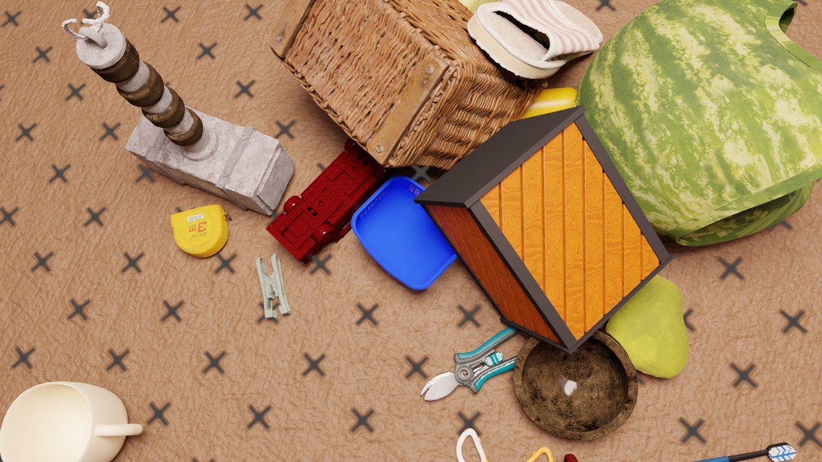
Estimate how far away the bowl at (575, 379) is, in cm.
61.7
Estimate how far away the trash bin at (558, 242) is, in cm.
58.6
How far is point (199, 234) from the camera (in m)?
0.697
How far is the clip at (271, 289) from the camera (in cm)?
69.3
